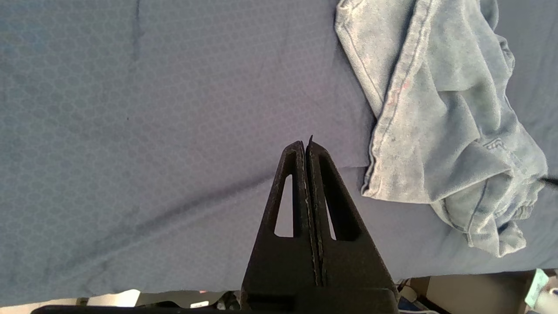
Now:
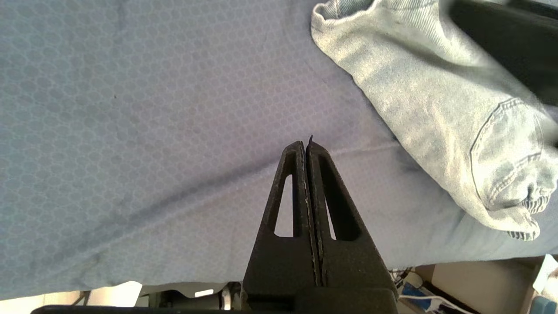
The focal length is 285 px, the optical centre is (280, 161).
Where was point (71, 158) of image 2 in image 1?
[86, 173]
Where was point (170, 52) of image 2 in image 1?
[177, 80]
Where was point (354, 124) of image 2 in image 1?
[344, 142]
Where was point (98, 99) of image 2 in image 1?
[112, 121]
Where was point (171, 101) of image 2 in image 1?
[177, 122]
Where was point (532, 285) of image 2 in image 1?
[525, 299]
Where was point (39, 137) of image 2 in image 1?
[59, 154]
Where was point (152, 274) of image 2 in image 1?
[154, 282]
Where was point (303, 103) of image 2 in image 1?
[296, 124]
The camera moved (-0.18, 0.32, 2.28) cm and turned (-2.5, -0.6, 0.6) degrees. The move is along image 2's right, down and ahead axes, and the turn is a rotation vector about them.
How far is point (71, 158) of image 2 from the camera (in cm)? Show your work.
In image 1: (86, 173)
Lens distortion: small
With the camera's turn undone = (86, 173) rotated by (2.5, 0.6, -0.6) degrees = (91, 163)
Parallax in x = 91 - 71 = 20 px
Pixels from centre = 91 - 280 = -189 px
Depth = (focal length × move right - pixels from centre × move ahead) / parallax = (285 × (-0.18) - (-189) × 2.28) / 20 = (-51.3 - (-430.92)) / 20 = 379.62 / 20 = 19.0 cm
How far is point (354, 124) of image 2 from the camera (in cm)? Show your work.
In image 1: (344, 142)
Lens distortion: small
With the camera's turn undone = (344, 142) rotated by (2.5, 0.6, -0.6) degrees = (347, 129)
Parallax in x = 347 - 354 = -7 px, too small to triangulate
Depth by eye ≈ 30.9 cm
